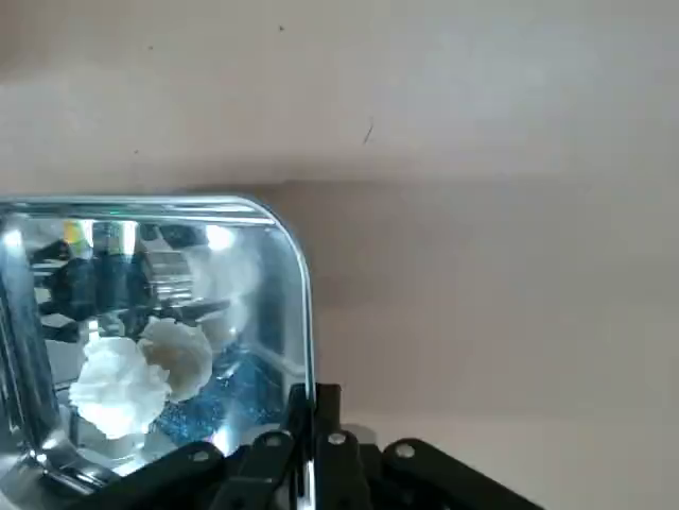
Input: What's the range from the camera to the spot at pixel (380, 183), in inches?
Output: About 12.9 in.
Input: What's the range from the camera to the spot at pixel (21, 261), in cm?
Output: About 21.1 cm.
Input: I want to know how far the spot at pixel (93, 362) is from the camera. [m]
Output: About 0.187 m.
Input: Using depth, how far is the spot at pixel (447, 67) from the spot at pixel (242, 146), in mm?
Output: About 168 mm.
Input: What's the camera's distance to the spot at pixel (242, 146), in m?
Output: About 0.331 m.
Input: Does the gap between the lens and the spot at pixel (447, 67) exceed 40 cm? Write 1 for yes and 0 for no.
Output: 0
